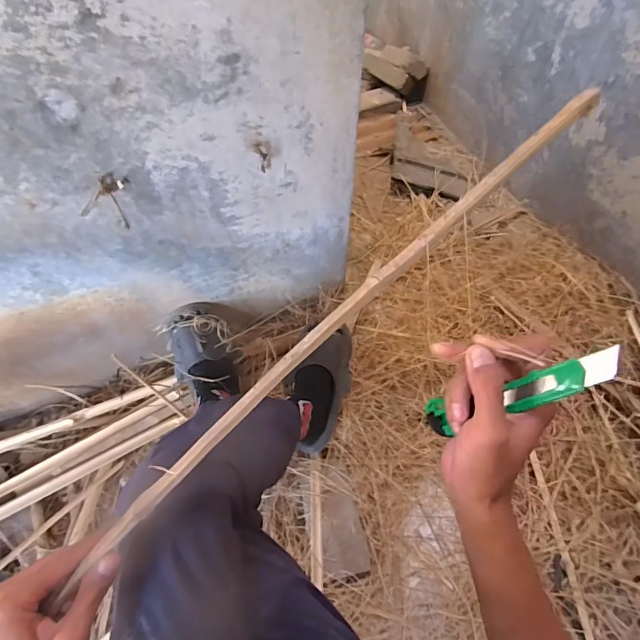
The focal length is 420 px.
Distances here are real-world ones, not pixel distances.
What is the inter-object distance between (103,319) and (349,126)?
615 mm

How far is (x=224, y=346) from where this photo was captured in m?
0.93

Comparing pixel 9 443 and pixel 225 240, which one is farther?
pixel 9 443

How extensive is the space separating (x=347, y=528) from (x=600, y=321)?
0.77 metres

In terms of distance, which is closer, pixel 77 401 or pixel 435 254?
pixel 77 401

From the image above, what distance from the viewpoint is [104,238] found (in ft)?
2.35

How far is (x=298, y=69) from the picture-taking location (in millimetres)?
622

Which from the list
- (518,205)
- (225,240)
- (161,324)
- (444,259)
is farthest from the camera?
(518,205)

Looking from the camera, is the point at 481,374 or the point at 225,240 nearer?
the point at 481,374

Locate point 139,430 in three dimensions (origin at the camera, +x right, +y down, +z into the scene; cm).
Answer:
(-40.4, 24.6, 94.7)

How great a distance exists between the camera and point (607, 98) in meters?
1.08

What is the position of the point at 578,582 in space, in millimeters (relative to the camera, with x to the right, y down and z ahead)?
(490, 499, 804)

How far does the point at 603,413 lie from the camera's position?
94.0 cm

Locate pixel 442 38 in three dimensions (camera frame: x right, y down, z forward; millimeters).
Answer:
(424, -978, 1470)

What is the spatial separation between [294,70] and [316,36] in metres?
0.05

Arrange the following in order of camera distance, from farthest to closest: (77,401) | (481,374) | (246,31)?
(77,401) > (246,31) > (481,374)

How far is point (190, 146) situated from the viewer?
0.65 metres

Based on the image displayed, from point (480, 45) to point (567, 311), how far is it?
89.7 centimetres

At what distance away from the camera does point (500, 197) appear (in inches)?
56.74

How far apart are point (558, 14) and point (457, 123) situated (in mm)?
440

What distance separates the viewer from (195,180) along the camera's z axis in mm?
705

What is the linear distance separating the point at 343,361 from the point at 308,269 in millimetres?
241

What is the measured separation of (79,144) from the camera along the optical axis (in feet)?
1.94
